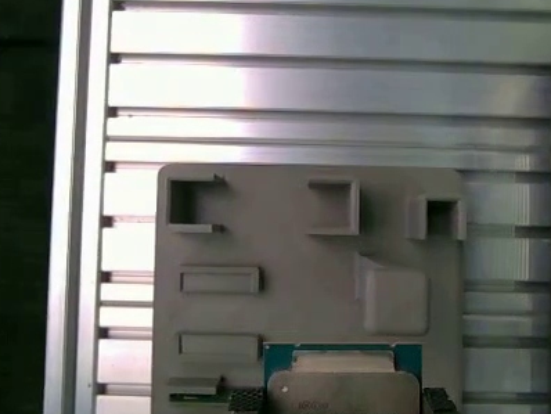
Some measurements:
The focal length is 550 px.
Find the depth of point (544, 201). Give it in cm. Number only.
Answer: 38.6
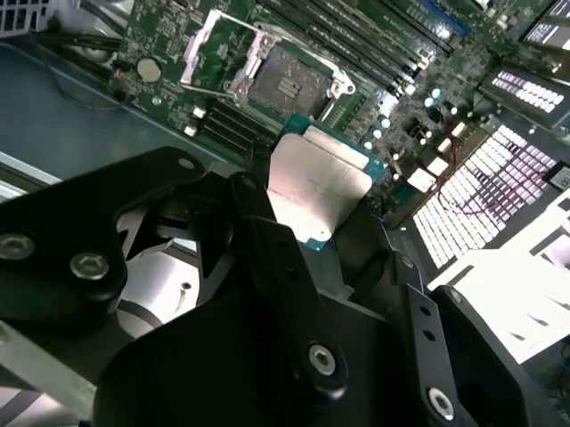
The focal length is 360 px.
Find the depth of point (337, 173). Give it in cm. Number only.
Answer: 14.2
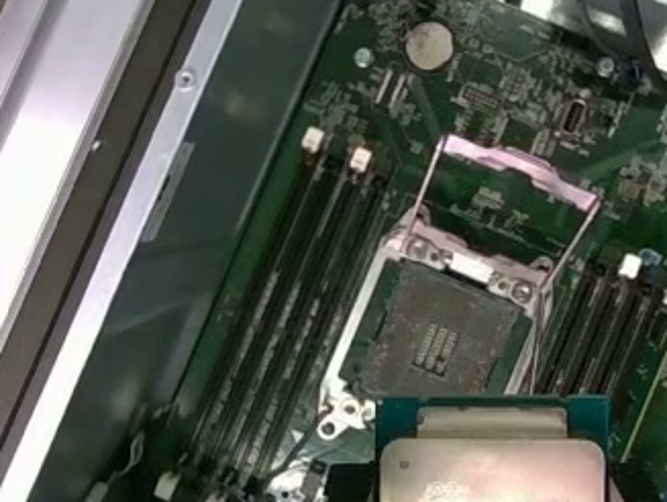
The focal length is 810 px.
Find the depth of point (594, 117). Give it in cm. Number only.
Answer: 32.3
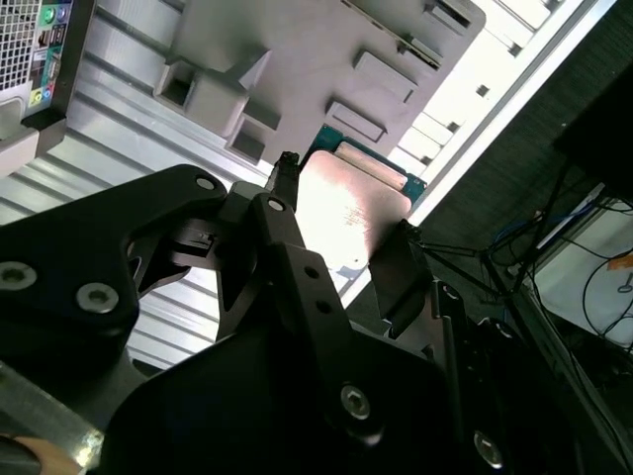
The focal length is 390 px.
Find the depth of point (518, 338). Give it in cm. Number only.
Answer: 11.0
